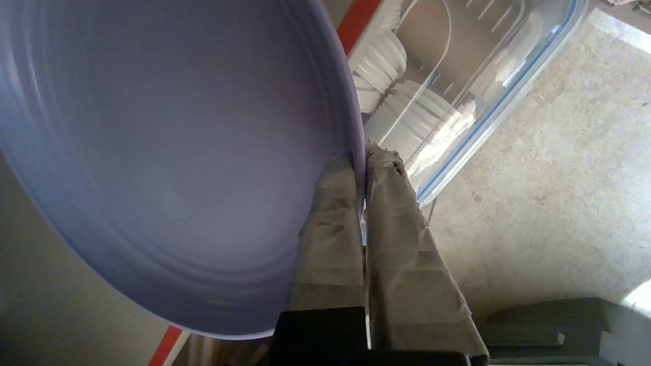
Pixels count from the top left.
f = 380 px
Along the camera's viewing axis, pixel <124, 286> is 0.185 meters out.
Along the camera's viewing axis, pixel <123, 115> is 0.180 meters out.
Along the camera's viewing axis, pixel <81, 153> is 0.189 meters out.
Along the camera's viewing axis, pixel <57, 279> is 0.271 meters out.
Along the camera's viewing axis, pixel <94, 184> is 0.192 meters out.
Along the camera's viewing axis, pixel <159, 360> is 0.257 meters out.
